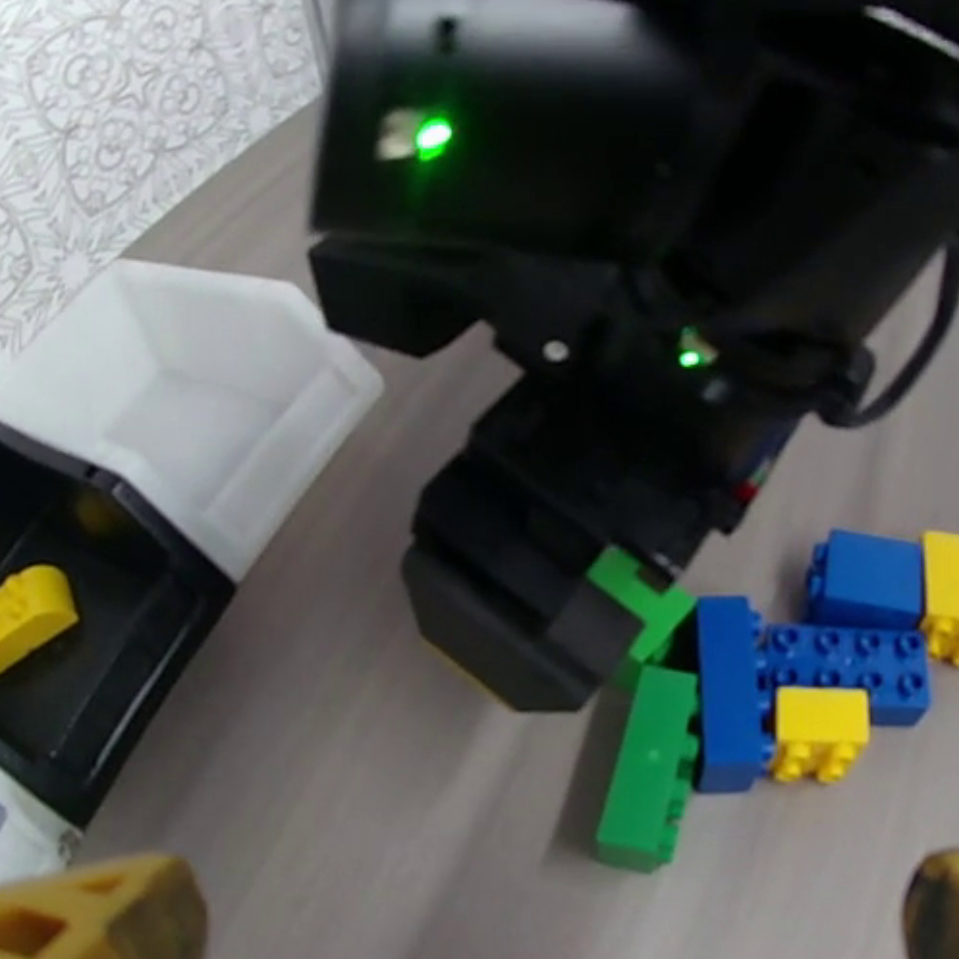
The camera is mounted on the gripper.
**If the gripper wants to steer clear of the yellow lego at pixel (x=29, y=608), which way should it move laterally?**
right

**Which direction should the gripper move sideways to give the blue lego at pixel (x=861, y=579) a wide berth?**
left

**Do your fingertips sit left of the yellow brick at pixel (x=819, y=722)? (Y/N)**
Y

